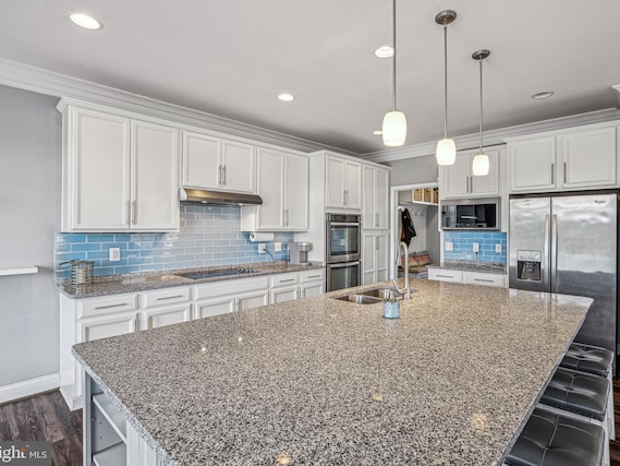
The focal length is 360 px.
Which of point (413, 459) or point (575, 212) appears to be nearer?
point (413, 459)

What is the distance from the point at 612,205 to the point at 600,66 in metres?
1.20

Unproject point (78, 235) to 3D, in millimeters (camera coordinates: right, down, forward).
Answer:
(-1898, 18, 3009)

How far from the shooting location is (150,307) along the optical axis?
287 cm

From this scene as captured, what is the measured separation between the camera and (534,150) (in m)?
3.53

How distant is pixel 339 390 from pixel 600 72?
320 centimetres

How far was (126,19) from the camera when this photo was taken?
2108 mm

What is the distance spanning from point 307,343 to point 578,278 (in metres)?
3.00

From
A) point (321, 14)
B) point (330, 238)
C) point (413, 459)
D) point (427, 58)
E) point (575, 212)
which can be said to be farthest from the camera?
point (330, 238)

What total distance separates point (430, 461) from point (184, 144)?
324 centimetres

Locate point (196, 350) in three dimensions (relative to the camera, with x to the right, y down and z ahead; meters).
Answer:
(-0.43, 0.45, 1.38)

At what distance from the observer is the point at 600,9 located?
1896 millimetres

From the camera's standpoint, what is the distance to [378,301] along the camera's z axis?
2.38 metres

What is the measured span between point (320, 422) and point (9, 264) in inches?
118

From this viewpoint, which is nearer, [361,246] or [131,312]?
[131,312]

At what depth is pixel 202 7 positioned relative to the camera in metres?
1.99

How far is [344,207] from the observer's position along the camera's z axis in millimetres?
4547

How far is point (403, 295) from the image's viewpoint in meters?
2.37

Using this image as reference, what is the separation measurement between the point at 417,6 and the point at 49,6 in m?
2.01

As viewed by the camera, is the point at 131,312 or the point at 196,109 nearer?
the point at 131,312

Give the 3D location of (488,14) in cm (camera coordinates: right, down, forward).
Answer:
(102, -124, 198)

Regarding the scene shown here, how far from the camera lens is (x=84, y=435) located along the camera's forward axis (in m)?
1.47

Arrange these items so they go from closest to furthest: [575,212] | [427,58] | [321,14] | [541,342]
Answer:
1. [541,342]
2. [321,14]
3. [427,58]
4. [575,212]
